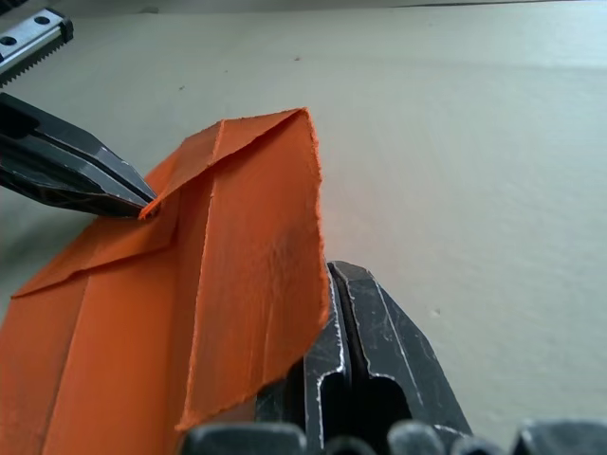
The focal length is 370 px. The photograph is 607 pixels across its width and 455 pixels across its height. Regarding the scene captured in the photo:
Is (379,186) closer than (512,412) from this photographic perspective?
No

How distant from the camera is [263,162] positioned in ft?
0.39

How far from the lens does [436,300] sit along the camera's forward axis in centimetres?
10.3

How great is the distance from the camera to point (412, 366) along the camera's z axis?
0.06 meters

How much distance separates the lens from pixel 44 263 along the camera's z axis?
6.58 inches

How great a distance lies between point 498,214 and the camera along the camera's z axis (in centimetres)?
11.5

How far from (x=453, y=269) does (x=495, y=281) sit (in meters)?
0.01

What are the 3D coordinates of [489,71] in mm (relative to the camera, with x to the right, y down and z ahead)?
(80, -66, 159)

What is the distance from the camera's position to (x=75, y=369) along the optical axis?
12.2cm

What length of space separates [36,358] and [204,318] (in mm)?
80

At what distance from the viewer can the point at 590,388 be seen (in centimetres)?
8.1

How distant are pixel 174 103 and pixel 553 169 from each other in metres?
0.20

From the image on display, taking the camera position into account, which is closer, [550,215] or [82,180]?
[550,215]

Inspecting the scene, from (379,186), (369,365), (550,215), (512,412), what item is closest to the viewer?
(369,365)

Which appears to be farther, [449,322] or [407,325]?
[449,322]

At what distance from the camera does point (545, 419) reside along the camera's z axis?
79mm

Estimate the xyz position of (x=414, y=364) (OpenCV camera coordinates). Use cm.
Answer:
(1.9, 2.4, 6.3)

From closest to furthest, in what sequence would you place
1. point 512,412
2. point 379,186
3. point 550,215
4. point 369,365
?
point 369,365 → point 512,412 → point 550,215 → point 379,186

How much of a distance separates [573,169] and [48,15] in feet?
0.70

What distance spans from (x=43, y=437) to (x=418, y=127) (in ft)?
0.54

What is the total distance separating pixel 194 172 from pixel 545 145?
0.397ft

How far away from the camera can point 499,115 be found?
141 millimetres

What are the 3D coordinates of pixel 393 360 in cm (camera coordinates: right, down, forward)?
(1.5, 2.3, 6.3)
